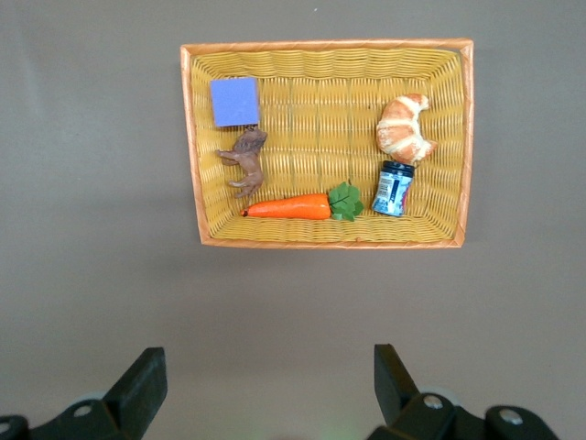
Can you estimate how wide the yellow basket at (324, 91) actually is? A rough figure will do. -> approx. 393 millimetres
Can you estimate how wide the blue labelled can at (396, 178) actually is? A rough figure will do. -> approx. 42 millimetres
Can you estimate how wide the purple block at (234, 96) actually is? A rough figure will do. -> approx. 61 millimetres
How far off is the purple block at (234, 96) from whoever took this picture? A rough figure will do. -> approx. 479 millimetres
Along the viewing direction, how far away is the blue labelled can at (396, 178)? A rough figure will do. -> approx. 516 millimetres
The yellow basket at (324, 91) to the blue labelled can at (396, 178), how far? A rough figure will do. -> approx. 170 millimetres
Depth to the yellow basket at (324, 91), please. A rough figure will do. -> approx. 536 millimetres
